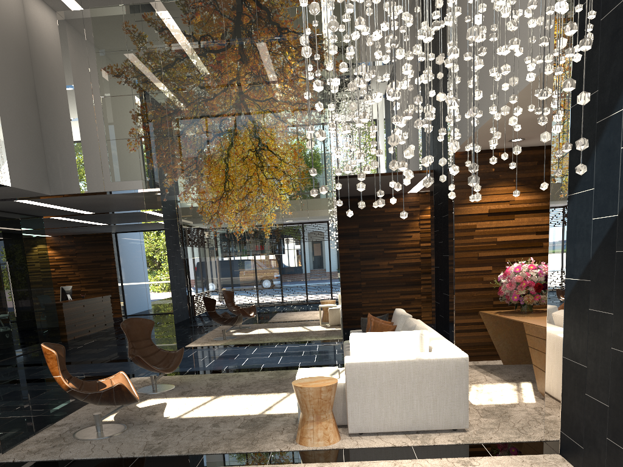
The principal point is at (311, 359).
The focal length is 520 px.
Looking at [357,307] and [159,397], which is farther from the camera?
[357,307]

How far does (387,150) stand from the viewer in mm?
8141

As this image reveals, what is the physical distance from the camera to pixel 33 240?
11063 millimetres

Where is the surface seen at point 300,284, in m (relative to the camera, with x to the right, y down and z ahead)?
(-0.18, -1.22, 8.59)

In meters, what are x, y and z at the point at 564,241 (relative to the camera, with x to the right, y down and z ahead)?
(1.76, -0.82, 3.65)

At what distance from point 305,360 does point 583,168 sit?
20.5ft

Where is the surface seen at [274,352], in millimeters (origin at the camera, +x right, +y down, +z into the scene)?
(-629, -119, 8821)

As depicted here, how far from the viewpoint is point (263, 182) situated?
292 inches

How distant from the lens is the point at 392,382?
14.5 feet

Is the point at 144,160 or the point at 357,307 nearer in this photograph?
the point at 144,160

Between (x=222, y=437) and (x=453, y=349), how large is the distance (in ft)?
7.22

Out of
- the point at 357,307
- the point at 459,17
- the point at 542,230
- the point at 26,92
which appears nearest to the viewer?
the point at 459,17

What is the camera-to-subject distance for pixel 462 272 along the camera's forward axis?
23.3 feet

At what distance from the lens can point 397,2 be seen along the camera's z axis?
774cm

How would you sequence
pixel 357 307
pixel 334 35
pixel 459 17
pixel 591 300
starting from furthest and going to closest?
pixel 357 307 → pixel 459 17 → pixel 591 300 → pixel 334 35

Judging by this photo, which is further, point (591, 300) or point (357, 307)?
point (357, 307)

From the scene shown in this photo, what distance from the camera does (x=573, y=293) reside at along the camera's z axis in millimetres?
3551

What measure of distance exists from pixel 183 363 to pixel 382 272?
16.4 ft

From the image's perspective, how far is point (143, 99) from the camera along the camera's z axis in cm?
729

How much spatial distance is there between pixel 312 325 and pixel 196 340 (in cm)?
197

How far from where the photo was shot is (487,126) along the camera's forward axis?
18.0 feet

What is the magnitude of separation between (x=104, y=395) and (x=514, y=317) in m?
4.51

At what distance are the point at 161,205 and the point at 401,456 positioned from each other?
539 centimetres
